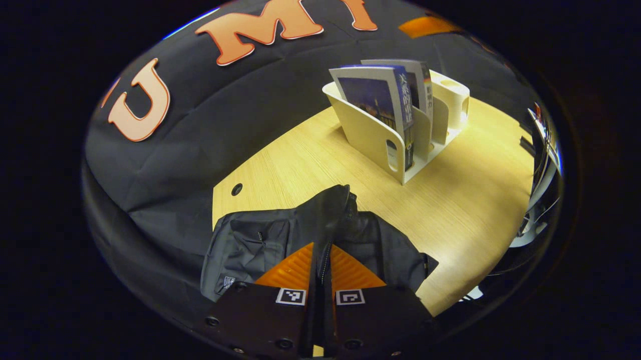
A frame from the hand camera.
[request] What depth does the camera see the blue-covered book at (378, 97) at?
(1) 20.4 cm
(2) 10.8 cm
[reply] 1
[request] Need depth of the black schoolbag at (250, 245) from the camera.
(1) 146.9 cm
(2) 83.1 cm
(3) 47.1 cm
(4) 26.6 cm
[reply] 4
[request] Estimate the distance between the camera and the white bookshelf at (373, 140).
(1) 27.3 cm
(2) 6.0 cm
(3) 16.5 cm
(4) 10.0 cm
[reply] 1
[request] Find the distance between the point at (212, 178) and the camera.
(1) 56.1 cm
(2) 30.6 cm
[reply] 1
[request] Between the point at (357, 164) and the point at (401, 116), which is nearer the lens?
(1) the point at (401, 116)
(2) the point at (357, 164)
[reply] 1
